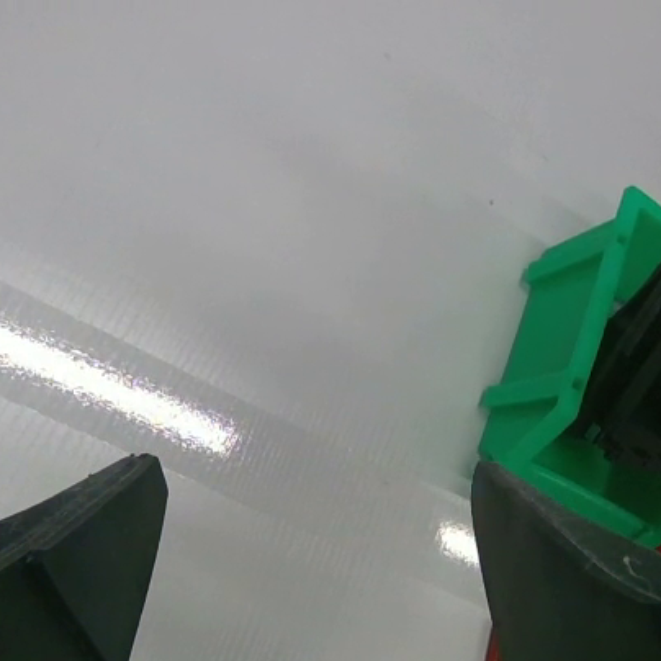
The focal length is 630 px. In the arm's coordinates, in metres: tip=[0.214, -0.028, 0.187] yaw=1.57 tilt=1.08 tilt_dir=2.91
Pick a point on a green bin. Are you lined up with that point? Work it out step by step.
Green bin: at (588, 274)
Spot straight below the gripper: (181, 482)
Gap right in the picture ≈ 0.202 m
Gap up in the picture ≈ 0.114 m
Picture right, in the arm's axes = (cos(yaw), sin(yaw)) = (cos(1.57), sin(1.57)) = (0.001, 1.000)
Picture up, in the arm's axes = (-sin(yaw), cos(yaw)) = (-1.000, 0.001)
Move = gap right × picture right + gap up × picture up = 0.202 × (0.001, 1.000) + 0.114 × (-1.000, 0.001) = (-0.114, 0.202) m
New position = tip + move = (0.214, -0.028) + (-0.114, 0.202) = (0.100, 0.174) m
Distance to move = √((-0.114)² + 0.202²) = 0.232 m
Lined up (within 0.02 m)? 0.232 ≥ 0.02, so no
